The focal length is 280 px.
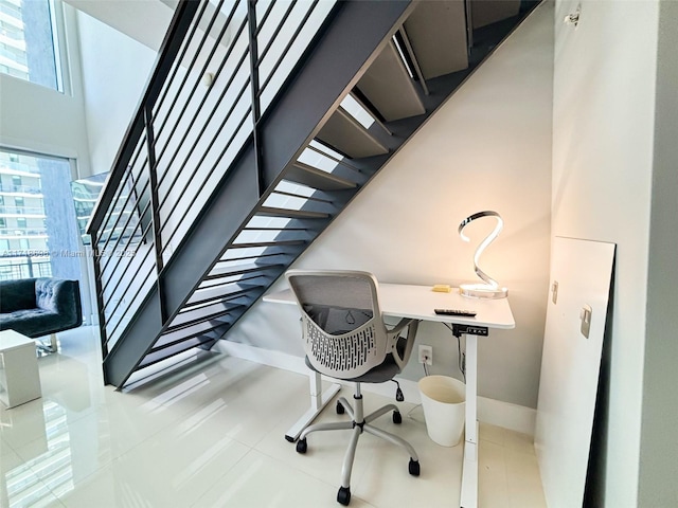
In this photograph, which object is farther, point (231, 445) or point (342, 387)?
point (342, 387)

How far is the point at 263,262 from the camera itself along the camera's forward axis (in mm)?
2225

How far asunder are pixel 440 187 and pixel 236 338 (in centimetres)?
224

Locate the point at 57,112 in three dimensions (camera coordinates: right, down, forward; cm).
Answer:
(-375, -189, 370)

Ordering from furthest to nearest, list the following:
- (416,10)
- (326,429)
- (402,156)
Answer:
(402,156), (326,429), (416,10)

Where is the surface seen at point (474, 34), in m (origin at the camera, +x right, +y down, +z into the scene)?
(0.71, -1.16, 1.47)

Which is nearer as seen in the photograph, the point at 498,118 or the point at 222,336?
the point at 498,118

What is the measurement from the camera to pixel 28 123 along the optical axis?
11.3 feet

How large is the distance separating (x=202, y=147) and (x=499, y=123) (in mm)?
2571

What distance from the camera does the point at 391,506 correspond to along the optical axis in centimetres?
119

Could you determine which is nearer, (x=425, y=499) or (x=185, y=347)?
(x=425, y=499)

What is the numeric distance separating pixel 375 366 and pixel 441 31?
59.5 inches

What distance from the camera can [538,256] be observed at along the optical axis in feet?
4.96

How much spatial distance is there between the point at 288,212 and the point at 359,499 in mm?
1409

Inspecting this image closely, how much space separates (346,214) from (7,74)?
457 cm

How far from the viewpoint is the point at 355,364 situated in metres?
1.27

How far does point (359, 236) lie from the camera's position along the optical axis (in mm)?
1985

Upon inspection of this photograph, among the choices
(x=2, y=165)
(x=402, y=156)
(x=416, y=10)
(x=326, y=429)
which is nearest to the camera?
(x=416, y=10)

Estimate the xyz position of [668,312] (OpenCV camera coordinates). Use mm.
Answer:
(691, 123, 581)

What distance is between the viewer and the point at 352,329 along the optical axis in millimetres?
1271

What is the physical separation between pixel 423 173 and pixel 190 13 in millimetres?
1446

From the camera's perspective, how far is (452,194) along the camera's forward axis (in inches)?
65.9

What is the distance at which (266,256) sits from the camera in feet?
7.02
